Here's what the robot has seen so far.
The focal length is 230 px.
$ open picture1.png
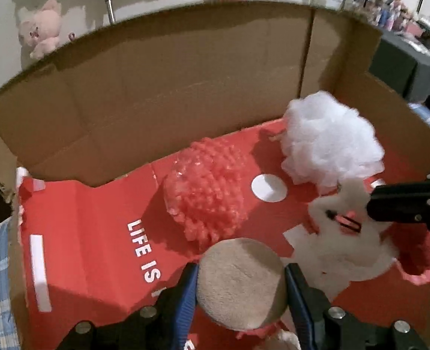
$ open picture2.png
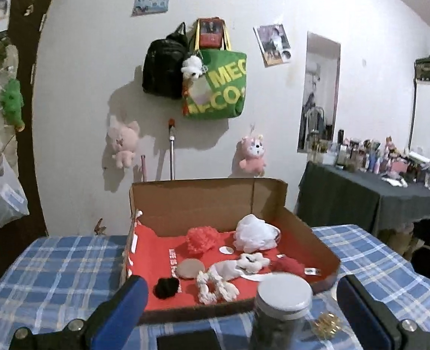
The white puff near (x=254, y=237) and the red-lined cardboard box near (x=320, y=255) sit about 14.1 cm from each other.
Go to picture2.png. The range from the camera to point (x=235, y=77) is 111.1 cm.
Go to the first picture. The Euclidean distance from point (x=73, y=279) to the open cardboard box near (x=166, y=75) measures 16.7 cm.
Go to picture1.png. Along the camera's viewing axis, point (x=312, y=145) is 16.6 cm out.
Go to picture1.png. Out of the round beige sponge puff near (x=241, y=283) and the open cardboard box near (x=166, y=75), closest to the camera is the round beige sponge puff.
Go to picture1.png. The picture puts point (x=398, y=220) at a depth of 10.7 cm.
